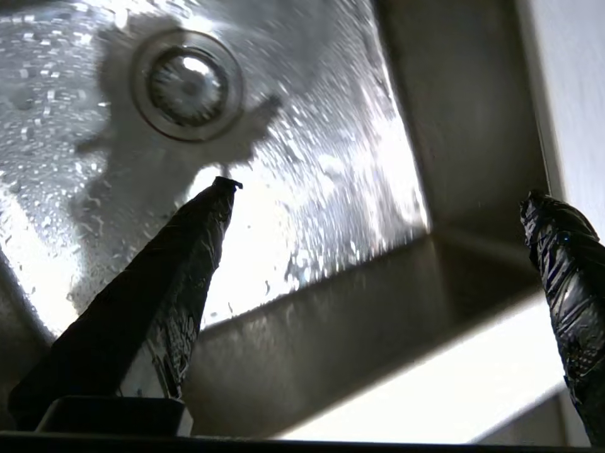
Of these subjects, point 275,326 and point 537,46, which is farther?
point 275,326

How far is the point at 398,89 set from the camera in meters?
0.494

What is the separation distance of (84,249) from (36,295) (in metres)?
0.069

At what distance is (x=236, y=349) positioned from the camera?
468mm

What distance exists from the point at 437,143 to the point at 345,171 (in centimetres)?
11.7

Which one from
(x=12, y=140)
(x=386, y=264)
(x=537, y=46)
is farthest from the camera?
(x=386, y=264)

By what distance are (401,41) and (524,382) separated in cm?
37.5

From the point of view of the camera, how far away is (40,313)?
18.14 inches

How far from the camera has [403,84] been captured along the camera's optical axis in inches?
18.72

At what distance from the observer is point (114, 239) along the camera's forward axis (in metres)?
0.466

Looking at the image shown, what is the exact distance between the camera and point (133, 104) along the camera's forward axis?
0.445m

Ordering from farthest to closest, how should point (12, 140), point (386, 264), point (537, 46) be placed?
point (386, 264)
point (12, 140)
point (537, 46)

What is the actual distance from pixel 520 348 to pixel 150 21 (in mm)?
489

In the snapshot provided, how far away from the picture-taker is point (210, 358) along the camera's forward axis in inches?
18.30

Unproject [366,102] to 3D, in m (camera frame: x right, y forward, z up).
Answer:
(0.079, 0.500, 0.152)

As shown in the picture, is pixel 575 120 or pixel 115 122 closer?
pixel 575 120

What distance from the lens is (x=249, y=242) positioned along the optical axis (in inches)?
19.64

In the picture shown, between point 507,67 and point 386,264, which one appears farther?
point 386,264

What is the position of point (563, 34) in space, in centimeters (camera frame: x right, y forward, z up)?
(21.8, 32.6, 16.1)

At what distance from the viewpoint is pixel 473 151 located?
404mm

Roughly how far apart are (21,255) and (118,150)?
0.149m

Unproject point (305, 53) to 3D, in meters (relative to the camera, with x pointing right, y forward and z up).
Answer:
(0.005, 0.473, 0.198)

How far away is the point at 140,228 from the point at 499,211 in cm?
38.7
